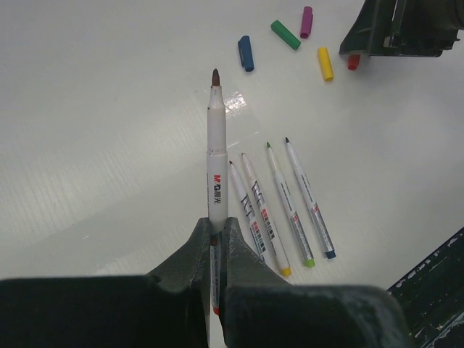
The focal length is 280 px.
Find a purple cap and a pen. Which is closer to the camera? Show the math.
Purple cap: pixel (307, 22), depth ≈ 35.1 cm
Pen: pixel (283, 188), depth ≈ 29.1 cm
Comparison: 29.1 < 35.1
Answer: pen
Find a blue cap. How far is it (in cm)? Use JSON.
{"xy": [243, 43], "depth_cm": 32.5}
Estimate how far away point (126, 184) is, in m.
0.270
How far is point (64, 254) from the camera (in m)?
0.245
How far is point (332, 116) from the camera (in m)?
0.333
